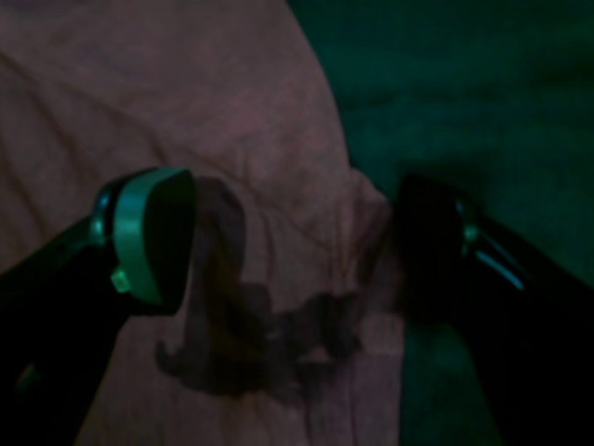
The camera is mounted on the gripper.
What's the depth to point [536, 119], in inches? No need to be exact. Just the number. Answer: 5
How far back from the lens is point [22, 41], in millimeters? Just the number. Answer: 145
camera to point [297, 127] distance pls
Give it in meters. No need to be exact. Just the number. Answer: 0.13
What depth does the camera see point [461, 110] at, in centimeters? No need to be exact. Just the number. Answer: 12
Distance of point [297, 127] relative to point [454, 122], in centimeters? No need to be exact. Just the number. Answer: 6
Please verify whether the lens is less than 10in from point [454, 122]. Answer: Yes.
